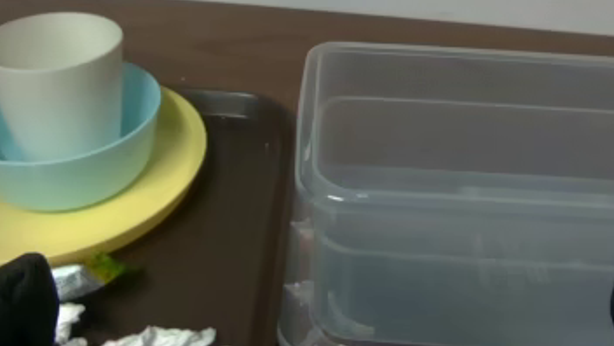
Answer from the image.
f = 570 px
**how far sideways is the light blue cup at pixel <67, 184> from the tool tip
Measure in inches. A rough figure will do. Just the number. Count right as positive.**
-5

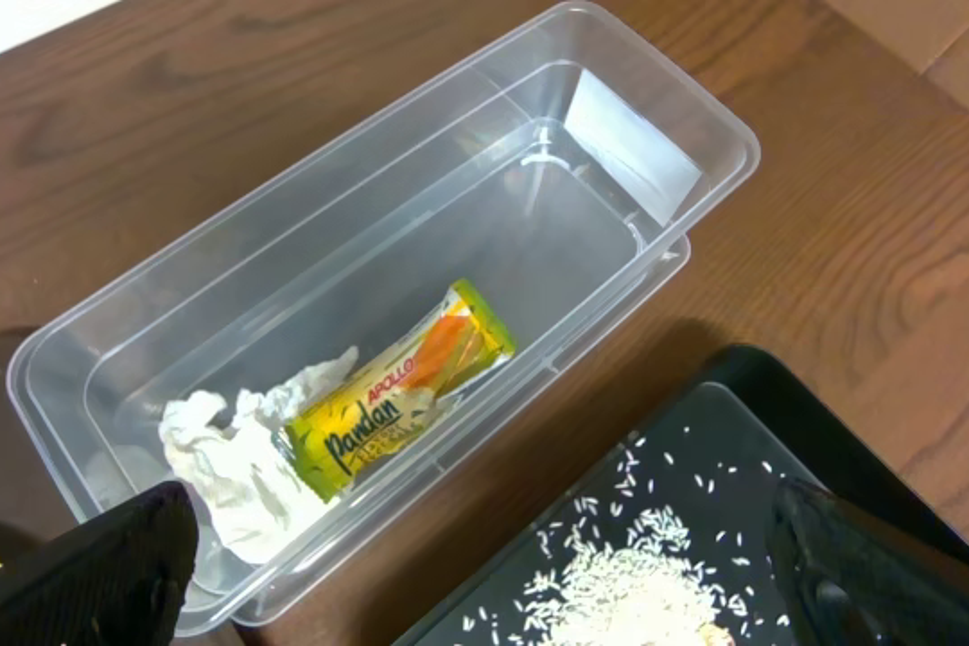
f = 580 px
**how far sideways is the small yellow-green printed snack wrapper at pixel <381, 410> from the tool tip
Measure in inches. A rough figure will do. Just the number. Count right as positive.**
-2

